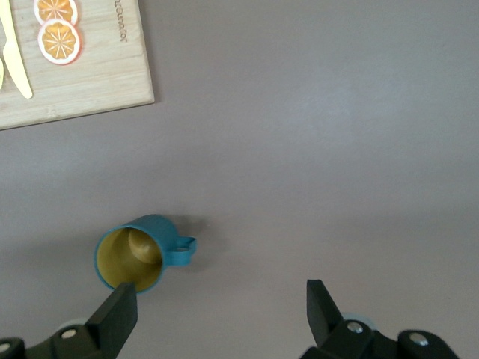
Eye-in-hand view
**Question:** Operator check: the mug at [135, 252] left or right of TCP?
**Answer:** left

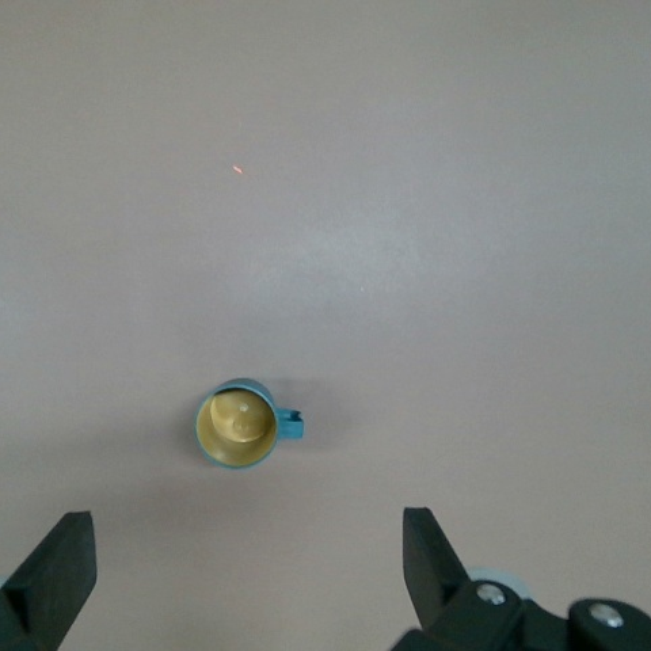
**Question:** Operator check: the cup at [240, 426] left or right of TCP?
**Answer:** left

